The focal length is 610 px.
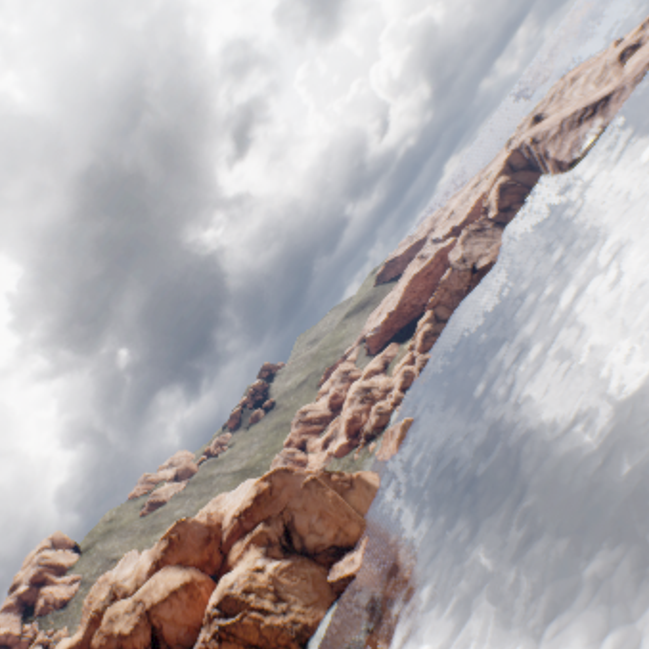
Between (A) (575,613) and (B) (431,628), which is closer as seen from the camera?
(A) (575,613)

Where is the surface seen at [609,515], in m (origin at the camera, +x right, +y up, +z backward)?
(22.10, -15.18, -55.92)

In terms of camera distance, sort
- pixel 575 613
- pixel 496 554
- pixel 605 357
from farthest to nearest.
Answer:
pixel 605 357
pixel 496 554
pixel 575 613

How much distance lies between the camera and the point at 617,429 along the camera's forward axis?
62960 millimetres

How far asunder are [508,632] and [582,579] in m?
8.84

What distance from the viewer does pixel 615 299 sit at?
8132 cm

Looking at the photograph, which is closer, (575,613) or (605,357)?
(575,613)

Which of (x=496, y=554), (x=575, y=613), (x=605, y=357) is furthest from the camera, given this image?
(x=605, y=357)

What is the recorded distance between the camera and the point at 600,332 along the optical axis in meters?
79.5

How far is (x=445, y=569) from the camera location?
76.1m

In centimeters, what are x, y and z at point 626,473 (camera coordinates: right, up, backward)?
(2413, -1208, -5746)

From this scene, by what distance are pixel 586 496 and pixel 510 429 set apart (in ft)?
79.9

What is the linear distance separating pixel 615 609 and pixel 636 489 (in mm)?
10360

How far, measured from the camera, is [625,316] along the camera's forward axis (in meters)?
76.2

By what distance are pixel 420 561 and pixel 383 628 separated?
9240 millimetres

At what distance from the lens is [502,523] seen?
71.0 m

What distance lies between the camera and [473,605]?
65559mm

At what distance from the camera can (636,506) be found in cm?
5376

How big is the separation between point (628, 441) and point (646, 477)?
5749mm

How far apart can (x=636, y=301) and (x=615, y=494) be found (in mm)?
27539

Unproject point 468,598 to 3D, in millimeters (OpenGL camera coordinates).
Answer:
(13344, -27272, -67483)

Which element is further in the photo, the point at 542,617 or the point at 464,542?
the point at 464,542

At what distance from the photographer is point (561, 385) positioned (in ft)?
261
